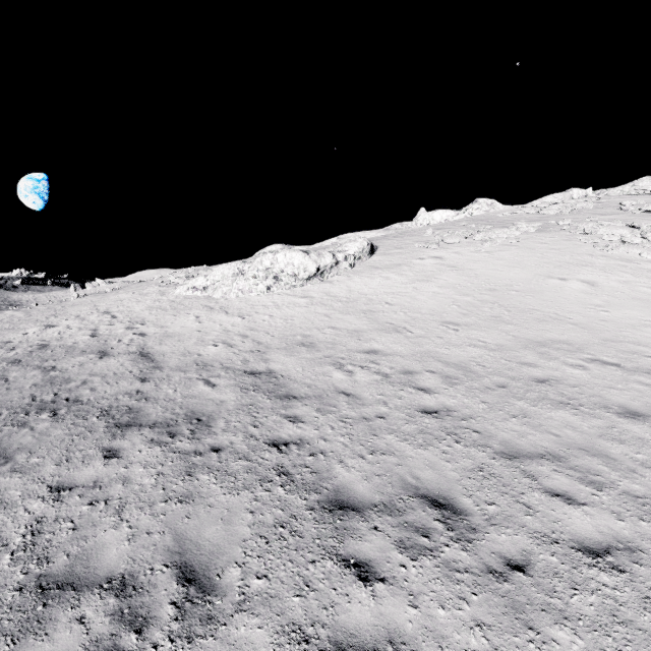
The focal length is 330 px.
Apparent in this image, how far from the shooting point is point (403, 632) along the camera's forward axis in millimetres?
3973

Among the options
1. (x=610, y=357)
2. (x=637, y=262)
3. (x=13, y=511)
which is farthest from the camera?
(x=637, y=262)

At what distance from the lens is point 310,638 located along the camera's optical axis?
3885 mm

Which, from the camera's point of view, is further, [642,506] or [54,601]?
[642,506]

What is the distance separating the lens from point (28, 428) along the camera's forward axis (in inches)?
323

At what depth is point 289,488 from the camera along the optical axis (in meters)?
6.18

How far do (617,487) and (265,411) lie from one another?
7719 mm

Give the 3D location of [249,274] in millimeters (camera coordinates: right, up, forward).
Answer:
(-5118, 3469, 21984)

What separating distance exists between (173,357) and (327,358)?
627 centimetres

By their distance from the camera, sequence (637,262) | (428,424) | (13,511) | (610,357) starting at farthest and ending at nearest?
1. (637,262)
2. (610,357)
3. (428,424)
4. (13,511)

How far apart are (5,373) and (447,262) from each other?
77.3ft

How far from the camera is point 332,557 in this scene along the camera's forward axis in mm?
4867

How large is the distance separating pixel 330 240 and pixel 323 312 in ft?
66.9

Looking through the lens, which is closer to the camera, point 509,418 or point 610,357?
point 509,418

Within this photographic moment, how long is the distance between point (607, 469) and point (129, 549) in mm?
9009

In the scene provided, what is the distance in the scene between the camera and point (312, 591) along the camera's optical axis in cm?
440

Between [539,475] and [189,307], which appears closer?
[539,475]

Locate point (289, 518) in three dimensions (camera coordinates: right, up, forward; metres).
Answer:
(-0.61, -3.28, 5.54)

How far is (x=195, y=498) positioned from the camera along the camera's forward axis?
5.92m

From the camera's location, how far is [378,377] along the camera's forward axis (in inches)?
418

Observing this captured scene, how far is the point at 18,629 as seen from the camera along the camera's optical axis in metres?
3.95

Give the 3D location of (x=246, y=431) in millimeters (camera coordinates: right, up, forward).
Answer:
(-1924, -2595, 7945)

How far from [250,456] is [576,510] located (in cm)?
622
